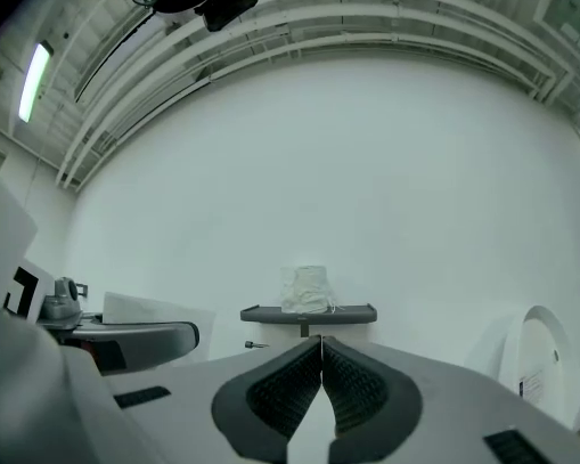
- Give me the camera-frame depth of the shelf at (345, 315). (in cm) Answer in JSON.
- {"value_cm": 28.8}
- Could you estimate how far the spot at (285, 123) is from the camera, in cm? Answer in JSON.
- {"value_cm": 68.8}
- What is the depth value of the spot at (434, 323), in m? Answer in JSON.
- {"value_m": 0.291}
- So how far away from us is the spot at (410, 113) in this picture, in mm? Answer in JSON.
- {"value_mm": 542}
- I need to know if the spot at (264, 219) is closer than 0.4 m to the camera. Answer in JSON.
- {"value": false}
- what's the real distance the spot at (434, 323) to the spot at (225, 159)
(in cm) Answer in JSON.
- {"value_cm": 92.4}
